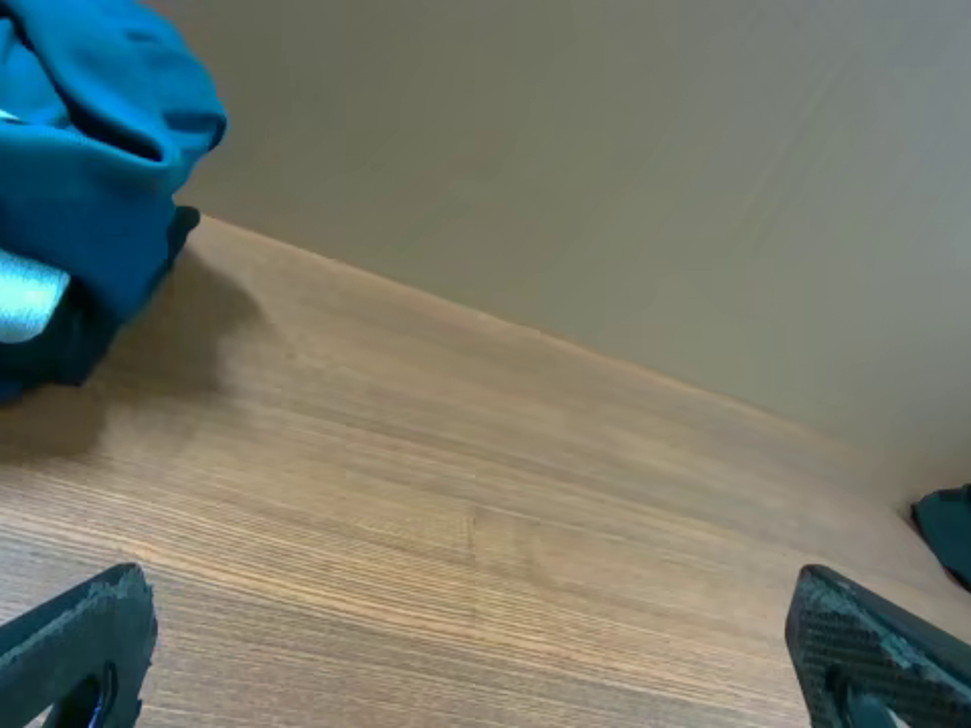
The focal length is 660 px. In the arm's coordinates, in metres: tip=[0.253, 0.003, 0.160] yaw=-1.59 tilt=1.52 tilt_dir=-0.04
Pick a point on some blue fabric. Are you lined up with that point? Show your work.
Blue fabric: at (55, 183)
Spot straight below the gripper: below the image
Offset right in the image ≈ -0.174 m
Offset up in the image ≈ 0.222 m
Image right, in the arm's axes = (cos(yaw), sin(yaw)) = (cos(-1.59), sin(-1.59)) = (-0.019, -1.000)
Image up, in the arm's axes = (-sin(yaw), cos(yaw)) = (1.000, -0.019)
Move = offset right × image right + offset up × image up = -0.174 × (-0.019, -1.000) + 0.222 × (1.000, -0.019) = (0.225, 0.170) m
New position = tip + move = (0.253, 0.003) + (0.225, 0.170) = (0.478, 0.173) m
Length of the move = √(0.225² + 0.170²) = 0.282 m
Lined up (within 0.02 m)? 0.282 ≥ 0.02, so no
